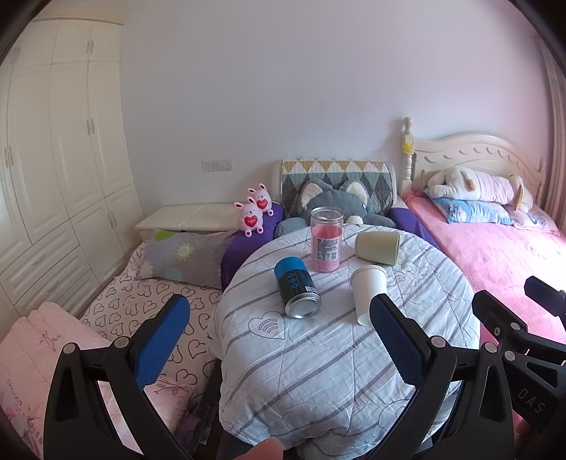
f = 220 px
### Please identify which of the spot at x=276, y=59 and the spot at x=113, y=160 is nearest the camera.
the spot at x=276, y=59

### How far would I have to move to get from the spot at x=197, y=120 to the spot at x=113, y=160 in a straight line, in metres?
0.90 metres

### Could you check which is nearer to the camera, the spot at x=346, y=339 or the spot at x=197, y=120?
the spot at x=346, y=339

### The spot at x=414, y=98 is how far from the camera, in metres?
1.01 metres

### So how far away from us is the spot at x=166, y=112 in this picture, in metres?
1.40 metres

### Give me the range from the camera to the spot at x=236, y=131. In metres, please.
1.40 metres

